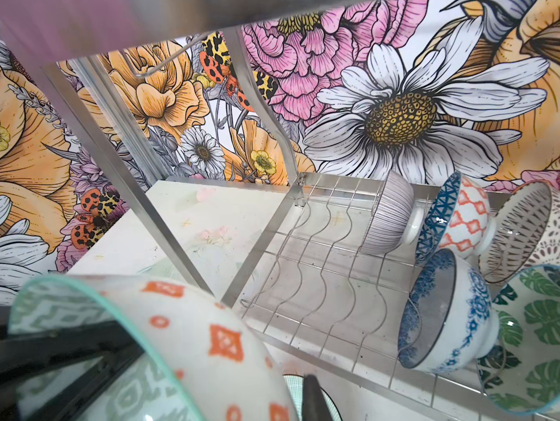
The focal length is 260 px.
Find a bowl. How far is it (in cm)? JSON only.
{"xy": [557, 364], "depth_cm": 23.4}
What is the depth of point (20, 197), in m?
0.517
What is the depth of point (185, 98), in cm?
55.7
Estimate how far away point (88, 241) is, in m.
0.638
